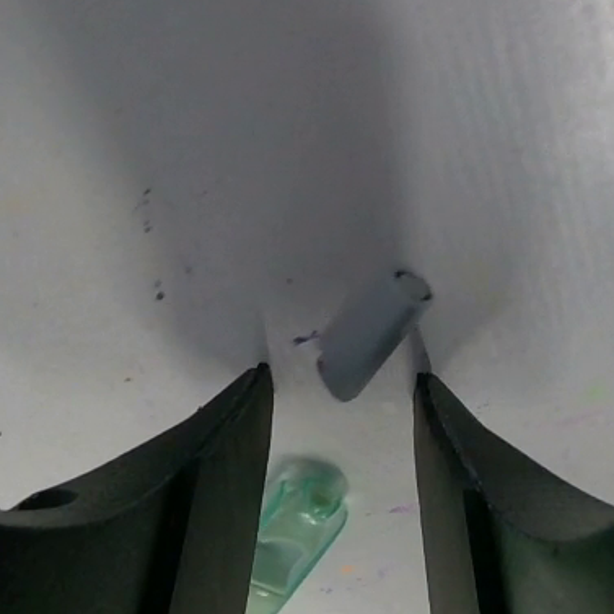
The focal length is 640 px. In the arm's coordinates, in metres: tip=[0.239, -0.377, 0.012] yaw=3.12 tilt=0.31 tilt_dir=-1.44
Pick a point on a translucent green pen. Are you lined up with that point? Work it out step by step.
Translucent green pen: pixel (287, 541)
Spot straight below the gripper: (344, 382)
Error right in the picture ≈ -0.015 m
Error up in the picture ≈ -0.047 m
Picture right, in the arm's axes = (cos(yaw), sin(yaw)) = (cos(3.12), sin(3.12)) = (-1.000, 0.022)
Picture up, in the arm's axes = (-sin(yaw), cos(yaw)) = (-0.022, -1.000)
Move = error right * picture right + error up * picture up = -0.015 * (-1.000, 0.022) + (-0.047) * (-0.022, -1.000) = (0.016, 0.047) m
Goal = tip + move = (0.239, -0.377) + (0.016, 0.047) = (0.255, -0.330) m
Distance to move = sqrt(0.016^2 + 0.047^2) = 0.050 m
Lined up (within 0.02 m)? 0.050 >= 0.02, so no
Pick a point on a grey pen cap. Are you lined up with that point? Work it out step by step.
Grey pen cap: pixel (372, 334)
Spot straight below the gripper: (344, 382)
Error right in the picture ≈ 0.007 m
Error up in the picture ≈ 0.014 m
Picture right, in the arm's axes = (cos(yaw), sin(yaw)) = (cos(3.12), sin(3.12)) = (-1.000, 0.022)
Picture up, in the arm's axes = (-sin(yaw), cos(yaw)) = (-0.022, -1.000)
Move = error right * picture right + error up * picture up = 0.007 * (-1.000, 0.022) + 0.014 * (-0.022, -1.000) = (-0.007, -0.014) m
Goal = tip + move = (0.239, -0.377) + (-0.007, -0.014) = (0.232, -0.391) m
Distance to move = sqrt((-0.007)^2 + (-0.014)^2) = 0.016 m
Lined up (within 0.02 m)? 0.016 < 0.02, so yes
